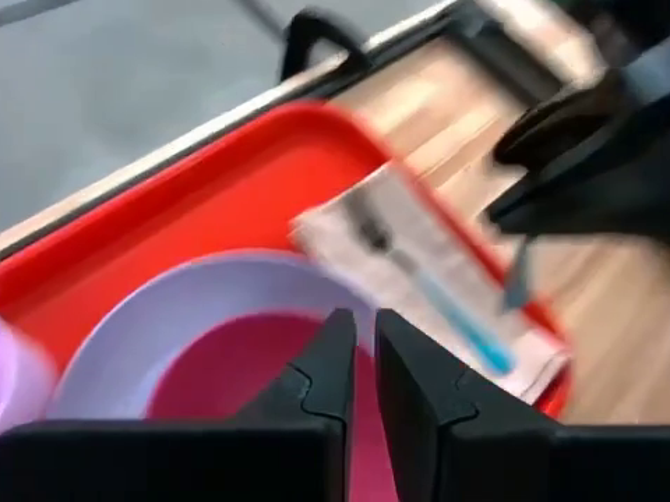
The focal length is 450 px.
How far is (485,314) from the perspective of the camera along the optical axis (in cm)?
38.8

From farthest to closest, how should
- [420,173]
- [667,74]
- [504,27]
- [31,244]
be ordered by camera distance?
[504,27]
[420,173]
[31,244]
[667,74]

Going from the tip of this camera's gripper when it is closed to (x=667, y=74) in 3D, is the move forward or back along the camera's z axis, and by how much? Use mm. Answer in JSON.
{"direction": "forward", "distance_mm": 53}

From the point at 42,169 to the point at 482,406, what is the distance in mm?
1491

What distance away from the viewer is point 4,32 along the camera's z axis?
1426 millimetres

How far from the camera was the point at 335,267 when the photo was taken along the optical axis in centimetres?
37.9

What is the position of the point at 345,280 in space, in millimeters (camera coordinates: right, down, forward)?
(8, 23, 351)

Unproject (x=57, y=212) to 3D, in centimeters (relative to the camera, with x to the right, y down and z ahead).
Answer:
(-21.5, -3.0, 34.6)

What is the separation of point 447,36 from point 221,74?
1.166 m

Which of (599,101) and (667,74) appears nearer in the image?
(667,74)

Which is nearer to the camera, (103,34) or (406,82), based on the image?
(406,82)

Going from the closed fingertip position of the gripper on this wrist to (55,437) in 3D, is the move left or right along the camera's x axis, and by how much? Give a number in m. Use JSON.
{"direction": "left", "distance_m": 0.030}

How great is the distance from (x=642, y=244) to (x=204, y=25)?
159.2cm

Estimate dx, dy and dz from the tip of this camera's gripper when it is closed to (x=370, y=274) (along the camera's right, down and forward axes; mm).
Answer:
(22, 0, 279)

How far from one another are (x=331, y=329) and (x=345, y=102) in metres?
0.410

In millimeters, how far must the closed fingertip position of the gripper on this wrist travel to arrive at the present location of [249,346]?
185

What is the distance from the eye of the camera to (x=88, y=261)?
0.344 meters

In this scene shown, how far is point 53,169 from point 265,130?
3.728 ft

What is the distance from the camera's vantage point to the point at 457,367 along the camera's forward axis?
7.5 centimetres

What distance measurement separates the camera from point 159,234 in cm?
36.5

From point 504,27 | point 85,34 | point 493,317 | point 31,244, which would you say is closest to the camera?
point 31,244

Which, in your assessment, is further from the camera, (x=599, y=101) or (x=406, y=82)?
(x=406, y=82)

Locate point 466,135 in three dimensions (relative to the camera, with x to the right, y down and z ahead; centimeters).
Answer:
(14.1, -12.3, 48.7)

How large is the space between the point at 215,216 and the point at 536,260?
30.3 cm

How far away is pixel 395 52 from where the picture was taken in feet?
1.643

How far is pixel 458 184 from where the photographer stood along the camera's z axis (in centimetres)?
45.6

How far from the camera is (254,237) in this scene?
383mm
